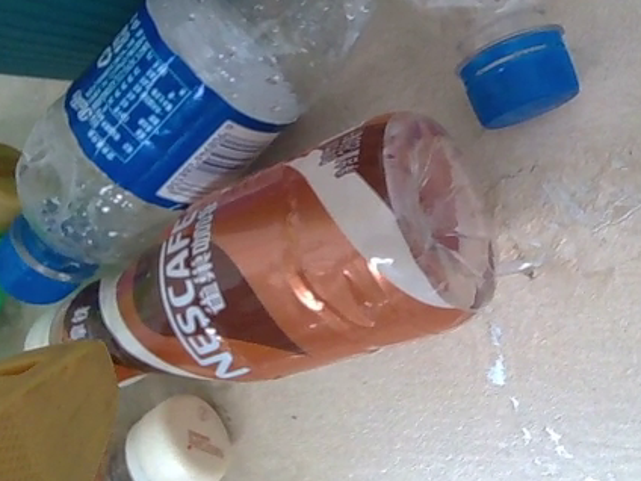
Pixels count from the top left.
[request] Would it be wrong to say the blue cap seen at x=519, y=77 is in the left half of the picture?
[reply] yes
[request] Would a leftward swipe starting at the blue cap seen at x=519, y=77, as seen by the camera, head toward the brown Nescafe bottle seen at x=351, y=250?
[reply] yes
